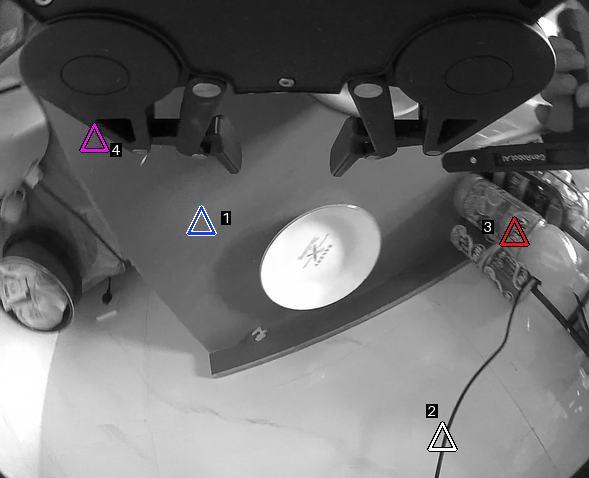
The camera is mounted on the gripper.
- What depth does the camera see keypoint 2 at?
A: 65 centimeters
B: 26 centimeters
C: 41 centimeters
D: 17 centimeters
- B
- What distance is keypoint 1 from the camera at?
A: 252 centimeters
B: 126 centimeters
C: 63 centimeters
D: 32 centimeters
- D
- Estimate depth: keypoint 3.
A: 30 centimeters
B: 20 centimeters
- A
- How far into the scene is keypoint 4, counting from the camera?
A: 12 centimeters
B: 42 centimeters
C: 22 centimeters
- C
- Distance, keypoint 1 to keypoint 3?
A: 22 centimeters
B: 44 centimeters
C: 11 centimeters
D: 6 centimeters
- B
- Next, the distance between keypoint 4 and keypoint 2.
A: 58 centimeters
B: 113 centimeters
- A
